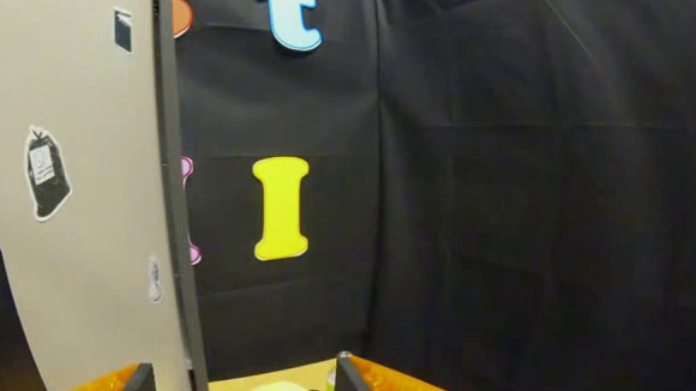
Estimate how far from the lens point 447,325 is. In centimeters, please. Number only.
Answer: 111.7
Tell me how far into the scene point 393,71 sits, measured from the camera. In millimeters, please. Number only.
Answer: 1188
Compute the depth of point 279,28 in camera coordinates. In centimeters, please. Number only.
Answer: 100.6
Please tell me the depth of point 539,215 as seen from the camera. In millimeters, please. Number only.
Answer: 849
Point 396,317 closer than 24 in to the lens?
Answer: No
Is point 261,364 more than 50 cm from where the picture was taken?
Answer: Yes
